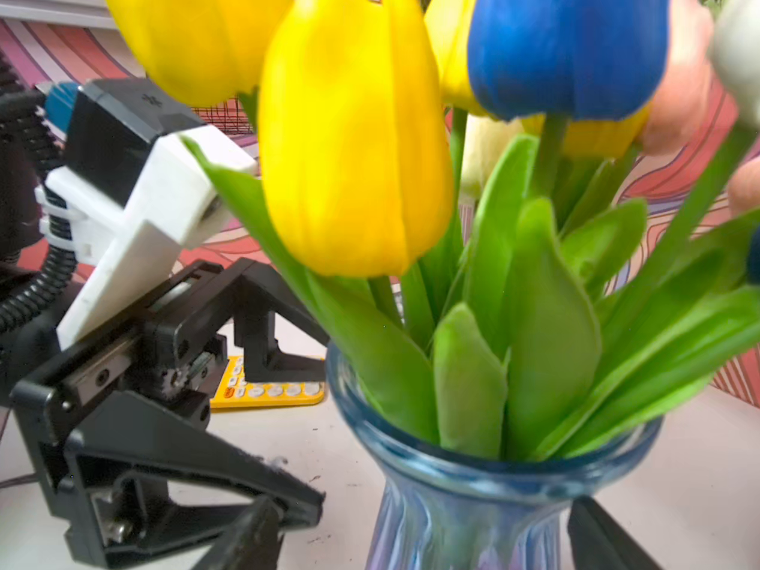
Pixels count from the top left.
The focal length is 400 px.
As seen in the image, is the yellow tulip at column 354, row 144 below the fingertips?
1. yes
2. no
2. no
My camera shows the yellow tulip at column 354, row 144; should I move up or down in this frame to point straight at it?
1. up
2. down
1. up
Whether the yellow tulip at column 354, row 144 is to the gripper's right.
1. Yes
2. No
2. No
